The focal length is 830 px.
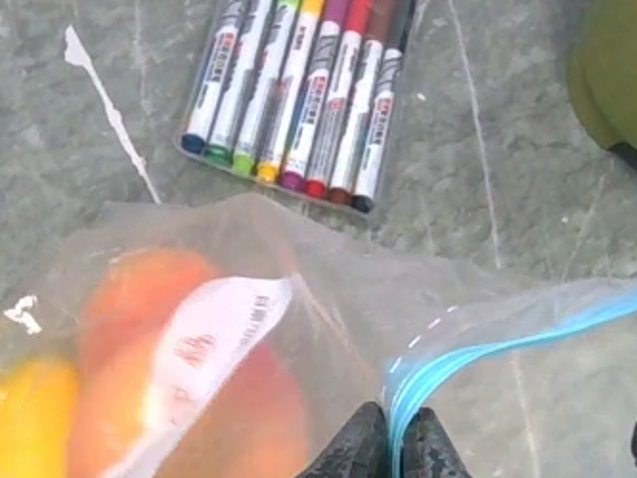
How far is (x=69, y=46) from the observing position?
16.26 inches

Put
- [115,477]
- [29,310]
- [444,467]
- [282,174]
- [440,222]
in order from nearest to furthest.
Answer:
[444,467] < [115,477] < [29,310] < [282,174] < [440,222]

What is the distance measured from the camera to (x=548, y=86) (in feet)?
1.65

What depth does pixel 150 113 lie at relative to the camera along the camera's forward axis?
41.3 centimetres

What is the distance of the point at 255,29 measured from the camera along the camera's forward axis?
43.3 cm

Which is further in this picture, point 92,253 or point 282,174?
point 282,174

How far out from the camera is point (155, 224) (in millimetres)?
390

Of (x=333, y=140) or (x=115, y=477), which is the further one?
(x=333, y=140)

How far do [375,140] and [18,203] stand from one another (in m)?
0.17

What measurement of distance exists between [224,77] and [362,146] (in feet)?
0.24

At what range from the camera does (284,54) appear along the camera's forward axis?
0.43 meters

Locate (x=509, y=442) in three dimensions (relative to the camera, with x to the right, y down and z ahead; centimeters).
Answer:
(9.8, 10.4, 40.8)

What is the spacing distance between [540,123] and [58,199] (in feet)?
0.90

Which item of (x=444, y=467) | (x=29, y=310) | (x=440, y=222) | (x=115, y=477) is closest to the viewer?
(x=444, y=467)

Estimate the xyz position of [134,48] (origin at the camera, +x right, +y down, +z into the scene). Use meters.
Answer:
(-0.086, -0.090, 0.423)

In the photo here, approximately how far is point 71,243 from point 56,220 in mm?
15

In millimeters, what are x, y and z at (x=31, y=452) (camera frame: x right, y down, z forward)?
(-97, 74, 292)

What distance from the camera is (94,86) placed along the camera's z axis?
41.0cm

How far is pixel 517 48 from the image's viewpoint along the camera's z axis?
1.656 feet

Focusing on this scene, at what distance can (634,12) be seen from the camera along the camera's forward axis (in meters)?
0.43

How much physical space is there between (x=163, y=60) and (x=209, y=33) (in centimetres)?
2.9

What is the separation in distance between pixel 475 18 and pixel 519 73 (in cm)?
4.2

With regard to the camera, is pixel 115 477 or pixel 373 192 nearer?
pixel 115 477
